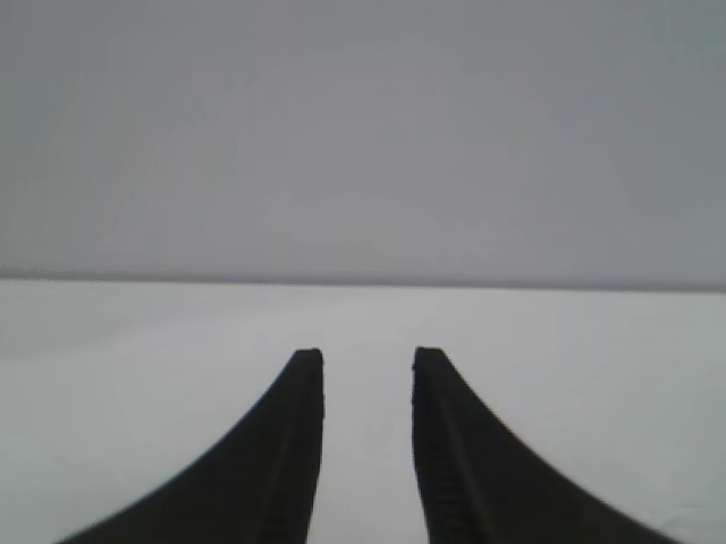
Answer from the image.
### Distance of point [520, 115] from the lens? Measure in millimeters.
It's 422 mm away.

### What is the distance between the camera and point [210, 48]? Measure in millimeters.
399 mm or so.

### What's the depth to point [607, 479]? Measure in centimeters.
The depth is 32.8 cm.

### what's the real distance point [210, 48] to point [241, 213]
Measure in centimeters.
That's roughly 13.0 cm.

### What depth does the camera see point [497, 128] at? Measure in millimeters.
That's 429 mm.

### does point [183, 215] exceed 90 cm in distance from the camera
no

